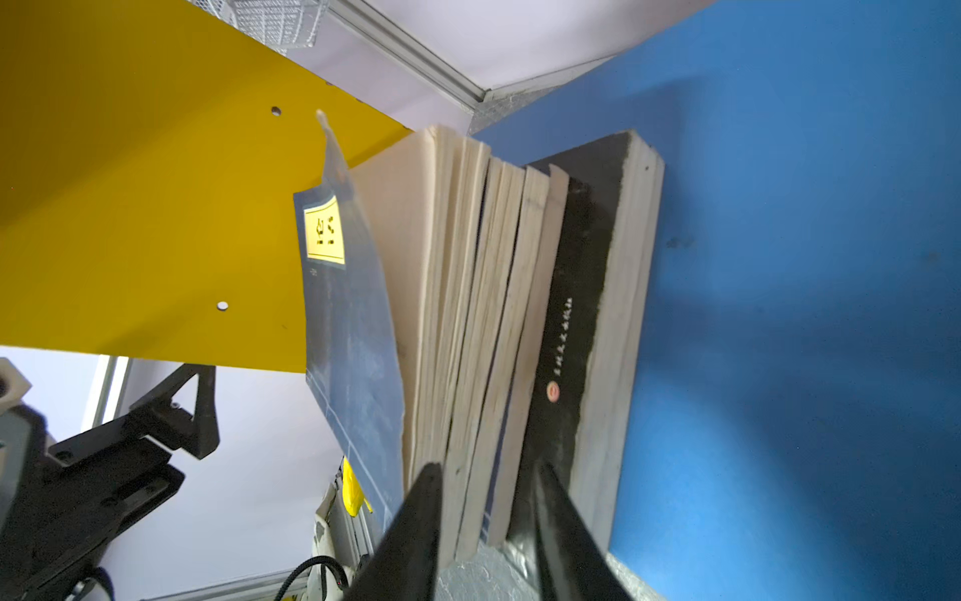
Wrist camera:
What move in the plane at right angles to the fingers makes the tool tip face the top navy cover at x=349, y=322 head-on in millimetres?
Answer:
left 61 mm, up 4 mm
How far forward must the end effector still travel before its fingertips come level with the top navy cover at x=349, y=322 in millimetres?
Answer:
about 72 mm
